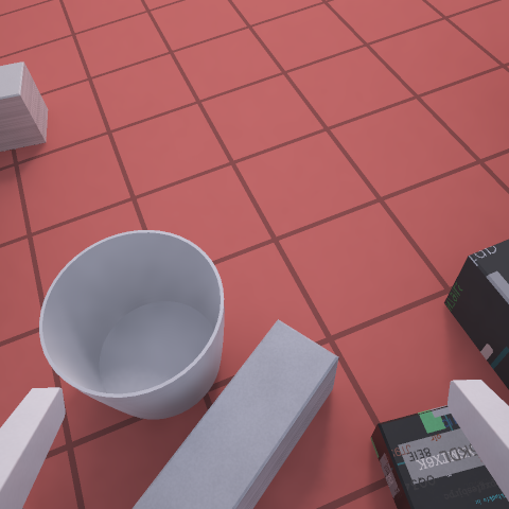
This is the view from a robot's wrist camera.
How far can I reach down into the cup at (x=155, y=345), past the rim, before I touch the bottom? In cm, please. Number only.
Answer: 4.3
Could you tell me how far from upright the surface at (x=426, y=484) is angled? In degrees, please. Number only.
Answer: 90
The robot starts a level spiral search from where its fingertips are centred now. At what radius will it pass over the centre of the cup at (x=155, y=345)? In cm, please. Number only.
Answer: 6.3
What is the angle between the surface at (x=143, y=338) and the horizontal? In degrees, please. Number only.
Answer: 0
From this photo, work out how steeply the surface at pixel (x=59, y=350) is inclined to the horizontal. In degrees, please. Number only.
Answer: 83
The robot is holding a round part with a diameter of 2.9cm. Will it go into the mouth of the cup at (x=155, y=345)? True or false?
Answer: True
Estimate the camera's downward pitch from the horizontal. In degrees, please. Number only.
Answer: 56
